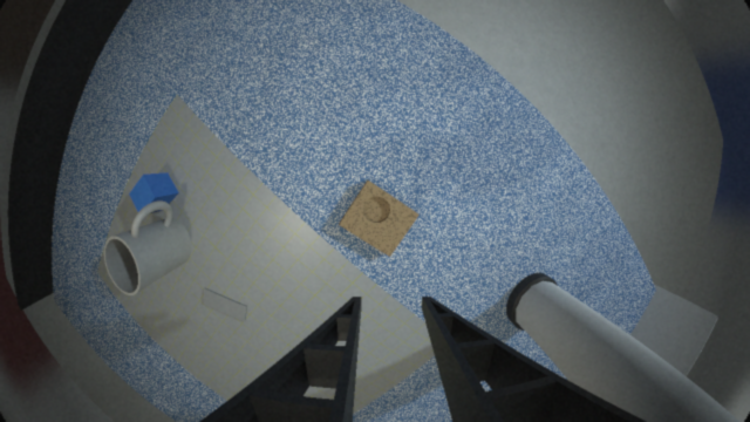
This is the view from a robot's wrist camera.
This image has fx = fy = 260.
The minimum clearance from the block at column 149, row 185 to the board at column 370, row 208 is 22 centimetres.
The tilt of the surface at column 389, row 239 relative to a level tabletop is 0°.
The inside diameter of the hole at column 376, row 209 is 3 centimetres.
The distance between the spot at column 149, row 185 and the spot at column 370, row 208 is 27 centimetres.
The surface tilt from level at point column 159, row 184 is 90°.
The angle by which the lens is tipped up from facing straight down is 10°.
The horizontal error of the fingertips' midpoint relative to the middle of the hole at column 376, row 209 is 3 centimetres.
